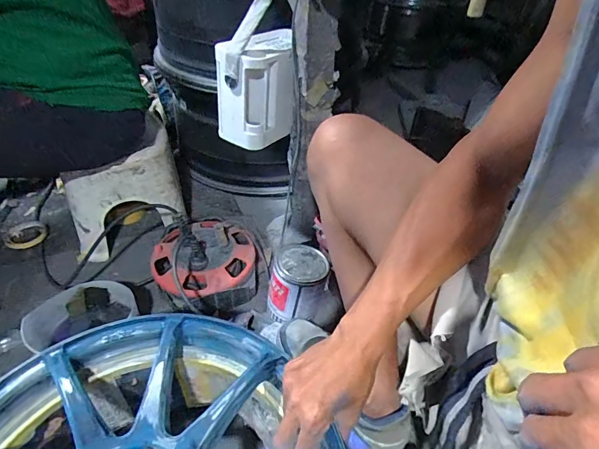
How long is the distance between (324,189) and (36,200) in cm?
79.3

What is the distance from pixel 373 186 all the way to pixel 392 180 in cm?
2.2

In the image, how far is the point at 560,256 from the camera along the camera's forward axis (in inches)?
11.21

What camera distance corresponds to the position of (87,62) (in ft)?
1.918

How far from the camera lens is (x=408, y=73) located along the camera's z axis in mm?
1509

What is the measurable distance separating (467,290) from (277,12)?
534mm

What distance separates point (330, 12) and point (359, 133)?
0.228 metres

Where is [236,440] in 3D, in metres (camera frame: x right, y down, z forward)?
(-0.095, 0.329, 0.585)

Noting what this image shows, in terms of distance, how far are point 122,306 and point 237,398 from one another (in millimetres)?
384

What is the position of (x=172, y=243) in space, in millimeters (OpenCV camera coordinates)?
(-254, 39, 774)

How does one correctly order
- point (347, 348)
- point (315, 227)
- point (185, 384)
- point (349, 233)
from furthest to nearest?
point (315, 227) → point (185, 384) → point (349, 233) → point (347, 348)

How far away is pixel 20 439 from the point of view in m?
0.446

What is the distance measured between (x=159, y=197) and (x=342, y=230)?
463 millimetres

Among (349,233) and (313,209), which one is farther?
(313,209)

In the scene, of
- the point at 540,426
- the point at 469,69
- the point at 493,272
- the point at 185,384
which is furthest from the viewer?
the point at 469,69

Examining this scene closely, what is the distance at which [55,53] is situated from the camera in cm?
54.5

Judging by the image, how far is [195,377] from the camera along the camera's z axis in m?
0.554

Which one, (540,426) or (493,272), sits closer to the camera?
(540,426)

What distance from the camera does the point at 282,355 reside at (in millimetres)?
483

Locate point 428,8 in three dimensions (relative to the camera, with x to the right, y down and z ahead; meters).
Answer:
(0.452, -0.758, 1.341)

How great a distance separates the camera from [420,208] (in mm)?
406

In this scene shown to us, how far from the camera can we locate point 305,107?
658 millimetres

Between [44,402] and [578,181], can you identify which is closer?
[578,181]
